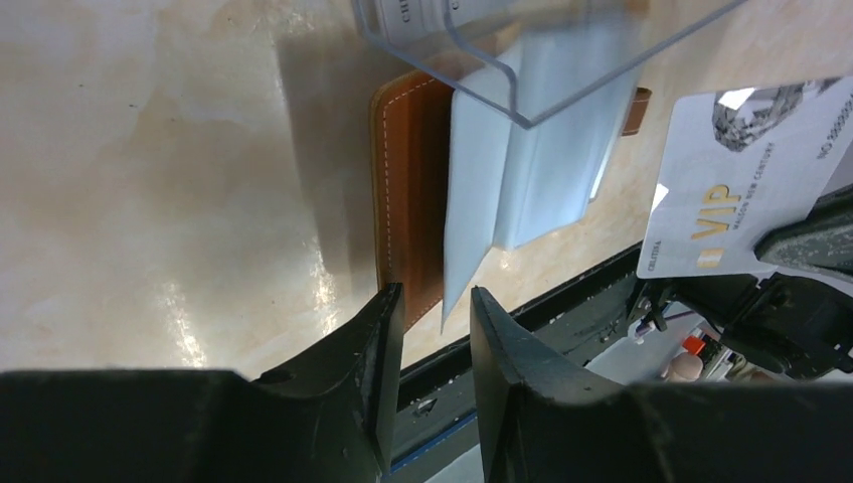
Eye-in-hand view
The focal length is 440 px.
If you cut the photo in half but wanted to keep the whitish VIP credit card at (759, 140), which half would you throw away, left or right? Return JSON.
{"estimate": "left"}
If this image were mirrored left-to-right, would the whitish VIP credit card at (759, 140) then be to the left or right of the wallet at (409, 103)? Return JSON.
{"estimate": "left"}
